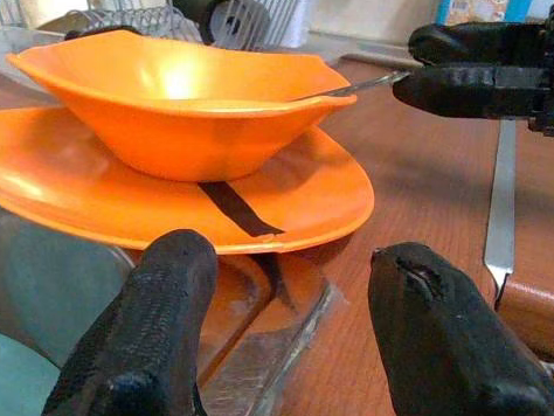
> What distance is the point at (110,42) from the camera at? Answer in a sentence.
It's roughly 12.5 inches from the lens.
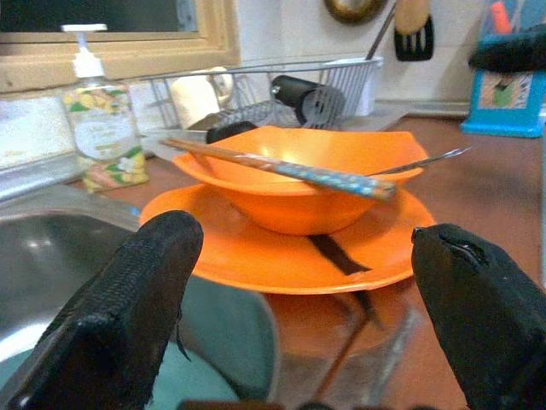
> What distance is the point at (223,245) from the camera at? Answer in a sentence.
It's roughly 9.9 inches from the lens.
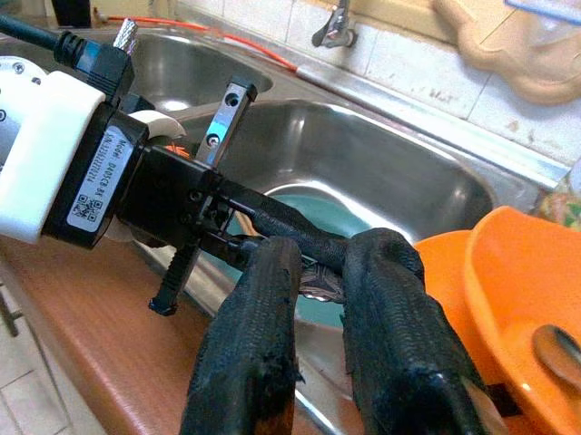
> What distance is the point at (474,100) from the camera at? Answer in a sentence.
It's roughly 20.7 inches from the lens.
